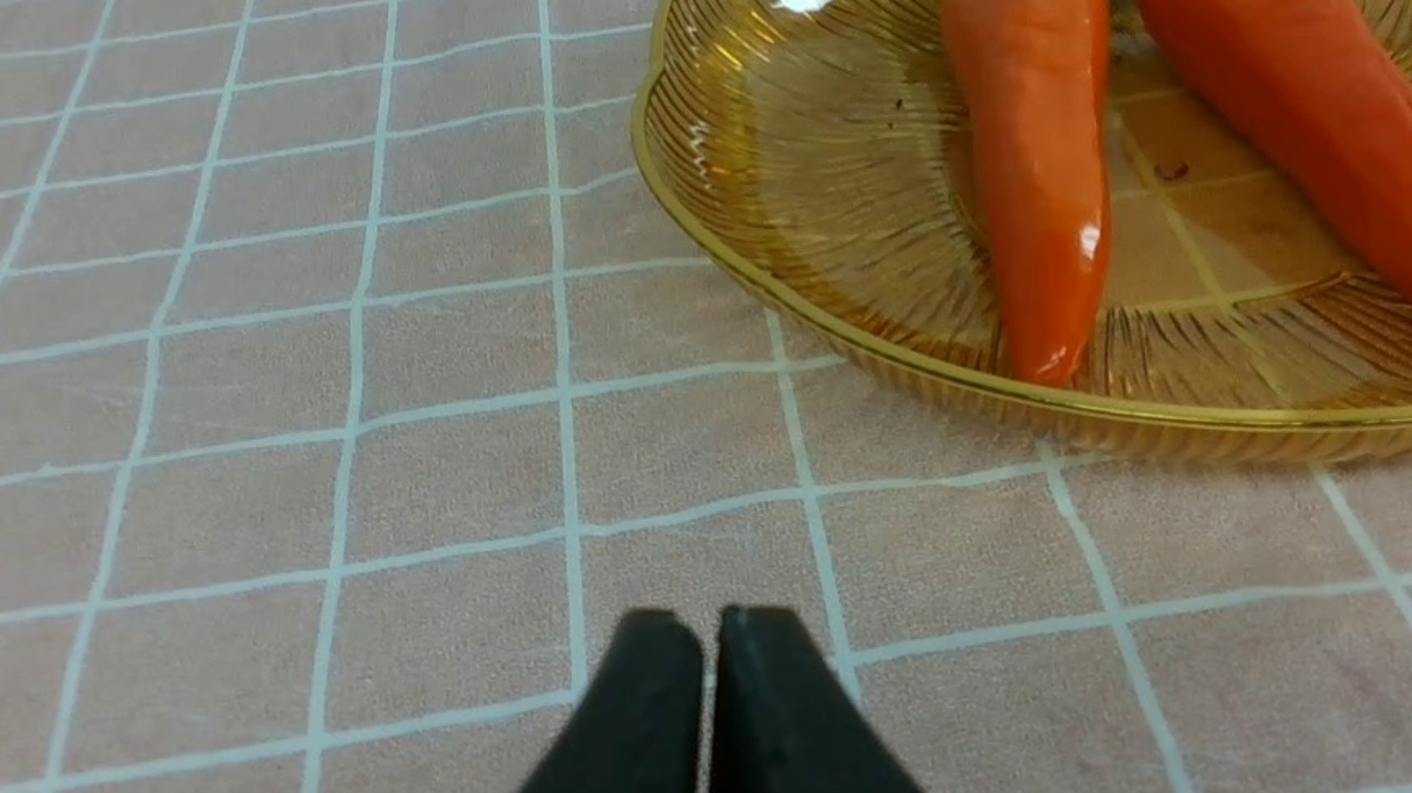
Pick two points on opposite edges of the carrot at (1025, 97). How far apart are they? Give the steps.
Actual span ≈ 3.1 cm
Opposite edges: (968, 108), (1106, 82)
Span in the image = √((1106 - 968)² + (108 - 82)²) = 140 px
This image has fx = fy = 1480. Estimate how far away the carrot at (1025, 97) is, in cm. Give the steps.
Depth = focal length × actual span / span in the image = 1480 × 3.1 / 140 = 32.8 cm
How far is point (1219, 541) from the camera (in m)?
0.27
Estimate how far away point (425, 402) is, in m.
0.33
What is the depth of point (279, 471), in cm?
31.6
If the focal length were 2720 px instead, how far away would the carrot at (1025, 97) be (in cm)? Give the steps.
Depth = focal length × actual span / span in the image = 2720 × 3.1 / 140 = 60.2 cm
